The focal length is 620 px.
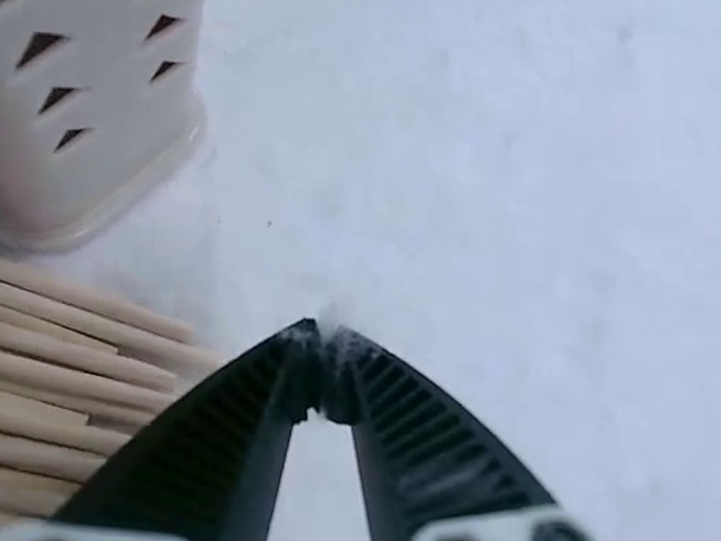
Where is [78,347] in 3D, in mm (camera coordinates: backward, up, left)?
(-166, -20, 74)

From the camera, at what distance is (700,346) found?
0.218 meters

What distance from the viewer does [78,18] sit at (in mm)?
108

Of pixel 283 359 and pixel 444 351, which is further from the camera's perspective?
pixel 444 351

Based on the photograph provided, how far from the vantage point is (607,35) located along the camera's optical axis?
0.259 metres

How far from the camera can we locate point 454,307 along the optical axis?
20.1 cm

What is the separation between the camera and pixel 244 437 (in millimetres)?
101

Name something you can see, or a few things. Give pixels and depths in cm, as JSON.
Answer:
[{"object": "chopsticks", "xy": [4, 396], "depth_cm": 15.8}]

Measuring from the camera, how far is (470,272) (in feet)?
0.677

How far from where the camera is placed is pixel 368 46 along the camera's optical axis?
227 millimetres

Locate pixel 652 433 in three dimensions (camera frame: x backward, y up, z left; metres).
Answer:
(-0.203, -0.053, -0.095)

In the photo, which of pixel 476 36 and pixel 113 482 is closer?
pixel 113 482

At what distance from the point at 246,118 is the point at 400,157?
2.09 inches

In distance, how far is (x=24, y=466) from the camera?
0.508ft

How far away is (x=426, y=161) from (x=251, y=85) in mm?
64

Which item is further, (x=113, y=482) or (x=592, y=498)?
(x=592, y=498)

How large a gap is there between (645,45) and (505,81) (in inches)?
2.87

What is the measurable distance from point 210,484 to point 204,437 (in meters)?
0.011
